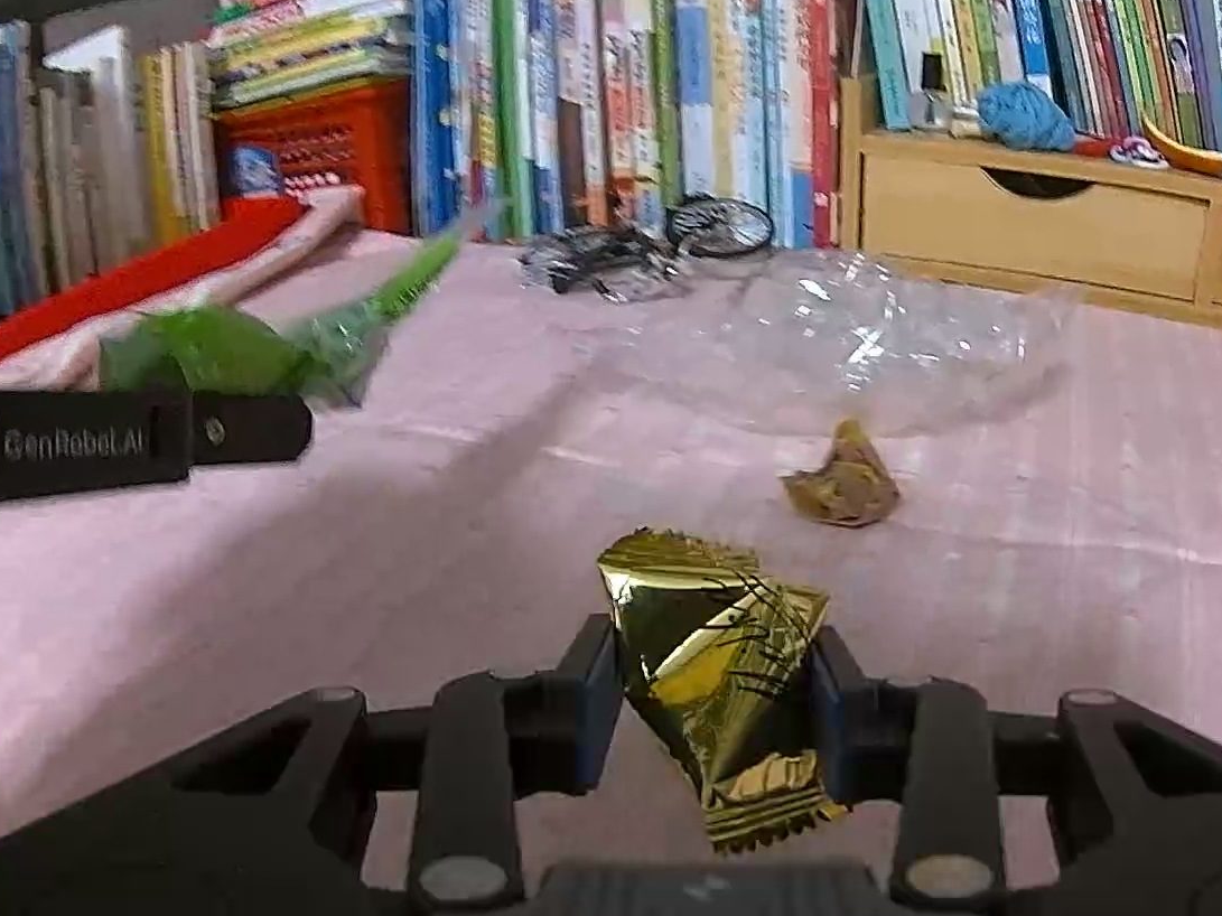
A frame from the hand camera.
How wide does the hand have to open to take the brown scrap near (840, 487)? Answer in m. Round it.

0.03

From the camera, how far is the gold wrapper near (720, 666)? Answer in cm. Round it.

12

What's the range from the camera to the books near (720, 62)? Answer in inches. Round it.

23

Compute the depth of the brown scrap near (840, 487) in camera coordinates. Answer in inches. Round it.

11

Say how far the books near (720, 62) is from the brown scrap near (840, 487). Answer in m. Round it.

0.42

